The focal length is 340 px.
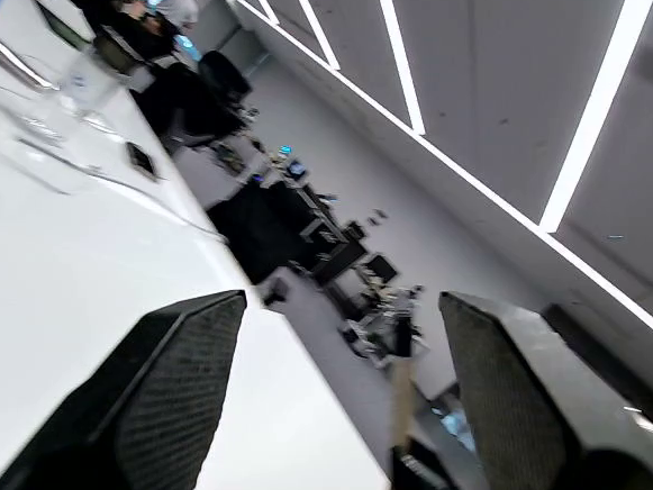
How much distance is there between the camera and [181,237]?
67.9cm

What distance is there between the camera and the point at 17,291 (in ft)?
1.002

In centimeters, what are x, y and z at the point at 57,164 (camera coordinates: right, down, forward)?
(-39.5, -11.6, 52.9)

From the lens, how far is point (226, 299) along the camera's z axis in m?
0.088

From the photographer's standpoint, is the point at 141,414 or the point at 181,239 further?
the point at 181,239

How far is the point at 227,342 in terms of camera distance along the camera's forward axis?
0.087m

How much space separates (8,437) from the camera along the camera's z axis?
212 mm

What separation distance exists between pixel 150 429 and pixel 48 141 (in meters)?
0.660

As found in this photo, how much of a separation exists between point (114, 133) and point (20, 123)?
0.316 meters

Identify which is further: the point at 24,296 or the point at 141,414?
the point at 24,296

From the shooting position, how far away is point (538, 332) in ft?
0.203

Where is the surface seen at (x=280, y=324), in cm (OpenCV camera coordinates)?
(-10.1, 17.5, 73.5)

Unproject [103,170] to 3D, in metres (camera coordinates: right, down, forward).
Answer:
(-0.397, -0.131, 0.640)

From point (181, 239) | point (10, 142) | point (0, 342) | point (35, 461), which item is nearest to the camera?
point (35, 461)

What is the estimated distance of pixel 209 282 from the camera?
2.037 feet

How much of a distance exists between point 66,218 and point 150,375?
493 millimetres

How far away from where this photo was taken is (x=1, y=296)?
290 mm

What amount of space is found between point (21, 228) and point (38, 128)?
263mm

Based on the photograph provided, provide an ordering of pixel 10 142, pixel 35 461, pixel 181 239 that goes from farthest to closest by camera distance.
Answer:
pixel 181 239 > pixel 10 142 > pixel 35 461

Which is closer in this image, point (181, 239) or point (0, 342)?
point (0, 342)

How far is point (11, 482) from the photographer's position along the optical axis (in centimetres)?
4.0

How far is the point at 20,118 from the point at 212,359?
666mm

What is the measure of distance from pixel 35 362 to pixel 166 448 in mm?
293
